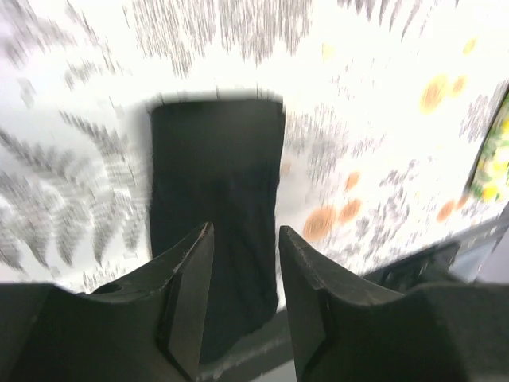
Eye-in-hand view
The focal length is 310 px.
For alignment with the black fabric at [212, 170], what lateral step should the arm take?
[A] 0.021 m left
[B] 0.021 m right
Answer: A
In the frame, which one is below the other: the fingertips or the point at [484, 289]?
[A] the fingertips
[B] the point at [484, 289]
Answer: B
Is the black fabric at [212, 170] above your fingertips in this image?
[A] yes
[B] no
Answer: A
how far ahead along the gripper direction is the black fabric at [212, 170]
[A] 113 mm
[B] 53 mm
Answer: B
